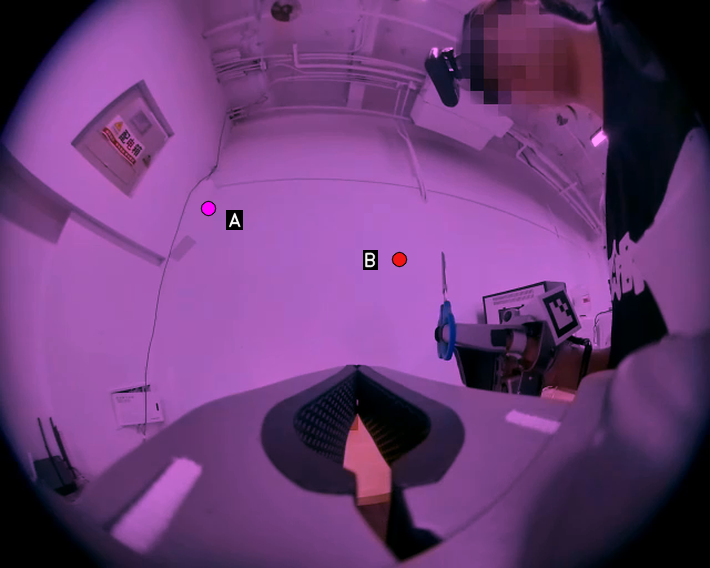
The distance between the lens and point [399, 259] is 40 in.
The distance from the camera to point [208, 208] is 37 in.
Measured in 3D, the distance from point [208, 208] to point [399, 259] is 56 in.
